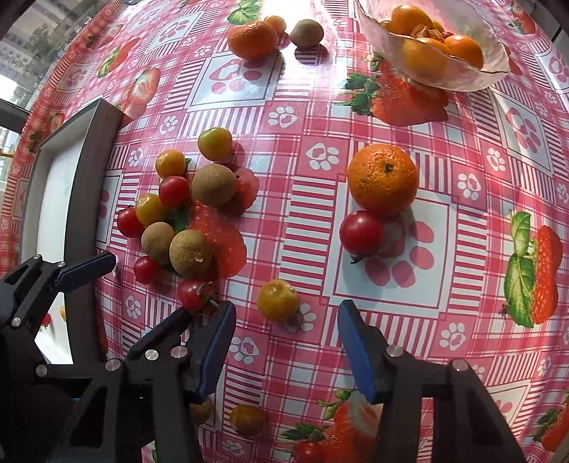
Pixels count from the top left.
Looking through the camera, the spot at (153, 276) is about 135 mm away.
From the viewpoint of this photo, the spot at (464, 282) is 106 mm away.
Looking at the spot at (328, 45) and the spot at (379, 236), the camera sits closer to the spot at (379, 236).
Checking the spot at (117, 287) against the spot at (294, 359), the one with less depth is the spot at (294, 359).
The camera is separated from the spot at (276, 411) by 118 mm.
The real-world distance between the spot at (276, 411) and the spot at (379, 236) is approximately 122 mm.
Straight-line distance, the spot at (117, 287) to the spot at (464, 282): 248 mm.
